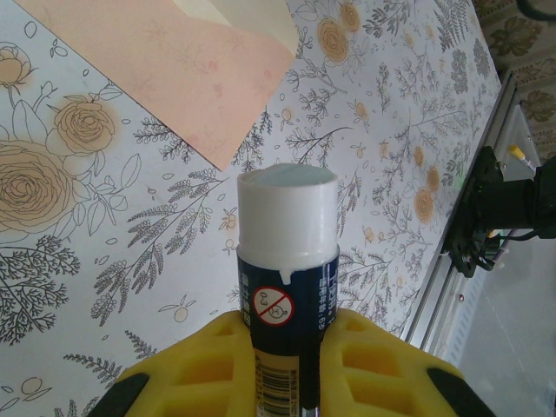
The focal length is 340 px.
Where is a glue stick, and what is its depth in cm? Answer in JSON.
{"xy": [288, 251], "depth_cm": 7.1}
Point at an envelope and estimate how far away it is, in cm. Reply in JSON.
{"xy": [203, 64], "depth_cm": 21.4}
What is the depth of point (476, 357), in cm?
43.8
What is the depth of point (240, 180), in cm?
7.4
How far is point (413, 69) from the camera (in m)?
0.385
